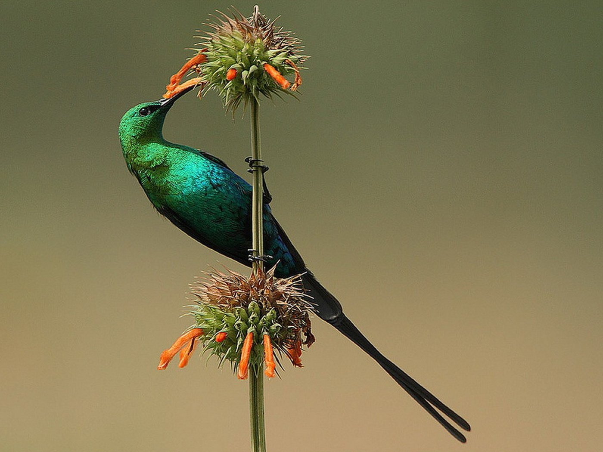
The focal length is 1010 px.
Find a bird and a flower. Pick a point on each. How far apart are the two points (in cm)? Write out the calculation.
Bird: pixel (230, 226), depth: about 50.9 cm
Flower: pixel (247, 321), depth: about 43.3 cm
Gap across the image: about 4.3 cm
Depth gap = 50.9 - 43.3 = 7.6 cm
Total distance = sqrt(gap across the image^2 + depth gap^2) = sqrt(4.3^2 + 7.6^2) = 8.7 cm
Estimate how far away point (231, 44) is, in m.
0.43
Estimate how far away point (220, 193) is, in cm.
50.7
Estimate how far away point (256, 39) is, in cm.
43.2
